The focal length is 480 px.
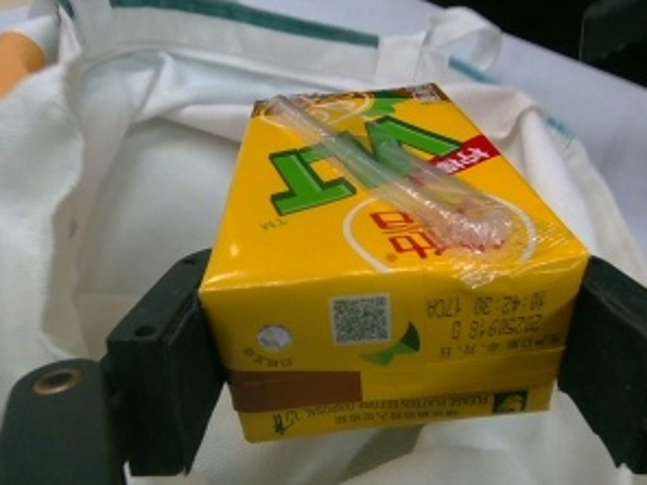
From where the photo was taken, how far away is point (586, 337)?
0.077 m

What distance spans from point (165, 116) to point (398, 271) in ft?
0.709

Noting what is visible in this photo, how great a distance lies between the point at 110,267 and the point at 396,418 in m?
0.147

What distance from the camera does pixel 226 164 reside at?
24.9 centimetres

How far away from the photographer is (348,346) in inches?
3.17

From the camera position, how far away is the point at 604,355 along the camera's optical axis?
73 mm

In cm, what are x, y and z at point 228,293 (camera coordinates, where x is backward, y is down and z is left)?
(-7.6, 0.8, 1.5)

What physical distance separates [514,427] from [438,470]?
3.4cm

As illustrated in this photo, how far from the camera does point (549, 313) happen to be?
7.8cm

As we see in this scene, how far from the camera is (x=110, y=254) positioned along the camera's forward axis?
199mm

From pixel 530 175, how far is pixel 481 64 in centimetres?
18.7

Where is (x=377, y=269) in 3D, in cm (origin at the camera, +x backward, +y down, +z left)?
(-7.5, 0.4, -0.9)

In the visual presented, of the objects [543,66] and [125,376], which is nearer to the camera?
[125,376]

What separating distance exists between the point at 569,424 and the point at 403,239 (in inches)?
4.02

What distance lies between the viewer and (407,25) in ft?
1.400

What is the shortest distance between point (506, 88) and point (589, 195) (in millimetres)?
58

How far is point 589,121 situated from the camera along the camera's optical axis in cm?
34.4

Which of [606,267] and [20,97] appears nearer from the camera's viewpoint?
[606,267]

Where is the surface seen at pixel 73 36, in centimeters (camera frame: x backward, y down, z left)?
(-15.4, -6.6, 8.0)

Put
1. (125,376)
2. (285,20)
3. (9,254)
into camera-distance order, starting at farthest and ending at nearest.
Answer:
(285,20)
(9,254)
(125,376)

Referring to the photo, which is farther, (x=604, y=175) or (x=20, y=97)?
(x=604, y=175)

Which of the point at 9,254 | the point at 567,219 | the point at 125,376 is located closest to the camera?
the point at 125,376

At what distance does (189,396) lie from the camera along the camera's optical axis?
0.073 m
